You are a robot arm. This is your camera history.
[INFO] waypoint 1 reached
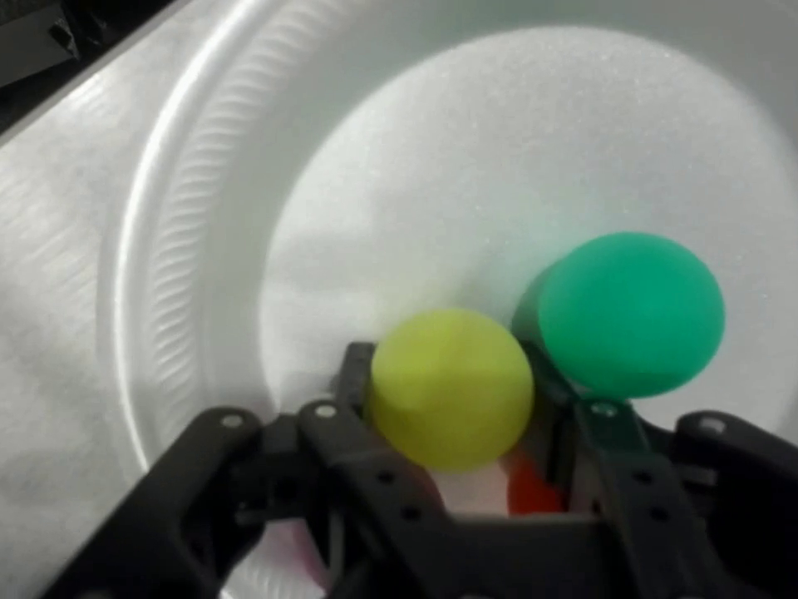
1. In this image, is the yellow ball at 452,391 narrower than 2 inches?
yep
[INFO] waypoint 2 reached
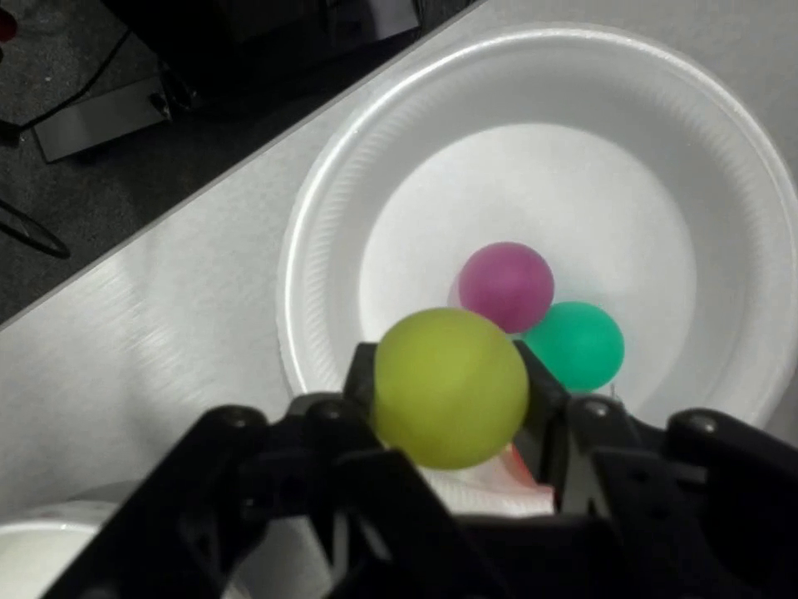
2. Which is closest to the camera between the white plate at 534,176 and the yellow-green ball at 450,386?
Should be the yellow-green ball.
